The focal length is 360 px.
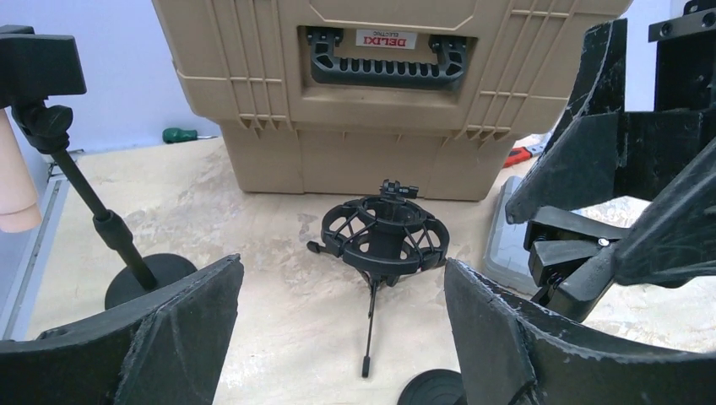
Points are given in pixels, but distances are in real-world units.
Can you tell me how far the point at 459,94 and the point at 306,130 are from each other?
0.208 m

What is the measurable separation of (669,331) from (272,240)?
1.811 ft

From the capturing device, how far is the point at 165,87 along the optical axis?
24.70 inches

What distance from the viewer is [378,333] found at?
0.445 metres

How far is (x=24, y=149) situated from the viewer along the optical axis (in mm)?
598

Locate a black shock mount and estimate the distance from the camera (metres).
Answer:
(384, 239), 0.249 metres

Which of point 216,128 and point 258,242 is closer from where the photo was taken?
point 258,242

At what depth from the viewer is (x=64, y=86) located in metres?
0.266

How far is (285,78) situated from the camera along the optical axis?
36.3cm

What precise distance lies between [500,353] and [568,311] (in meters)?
0.077

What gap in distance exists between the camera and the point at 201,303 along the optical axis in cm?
10.7

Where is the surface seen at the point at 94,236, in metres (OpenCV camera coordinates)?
(-0.387, 0.045, 0.515)

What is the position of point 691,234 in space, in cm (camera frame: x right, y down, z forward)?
(11.6, 1.0, 12.7)

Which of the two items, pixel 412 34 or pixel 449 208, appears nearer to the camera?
pixel 412 34

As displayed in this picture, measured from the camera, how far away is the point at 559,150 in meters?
0.197

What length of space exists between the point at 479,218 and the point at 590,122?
0.404 meters

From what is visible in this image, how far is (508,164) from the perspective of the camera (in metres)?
0.680
